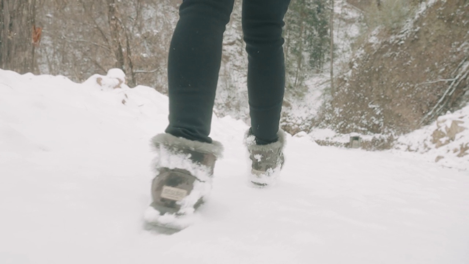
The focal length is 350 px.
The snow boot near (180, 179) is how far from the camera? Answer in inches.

Depth: 31.6 in.

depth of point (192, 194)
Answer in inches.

Close to 31.9 in.

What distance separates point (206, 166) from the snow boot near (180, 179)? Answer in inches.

Somewhere around 2.8 in.

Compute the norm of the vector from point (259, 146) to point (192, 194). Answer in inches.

~11.8 in

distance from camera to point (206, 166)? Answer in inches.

Around 32.9 in.

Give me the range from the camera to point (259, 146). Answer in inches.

It's about 40.7 in away.

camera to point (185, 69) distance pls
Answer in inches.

Looks like 33.0 in.

